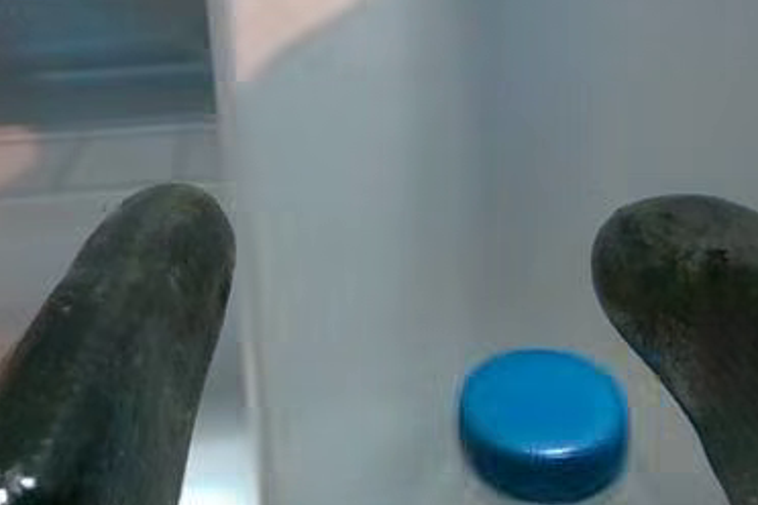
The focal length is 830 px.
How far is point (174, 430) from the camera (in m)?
0.076
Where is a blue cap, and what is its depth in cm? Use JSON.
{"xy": [540, 424], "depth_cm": 12.6}
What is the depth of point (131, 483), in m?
0.066
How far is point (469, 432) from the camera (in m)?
0.127
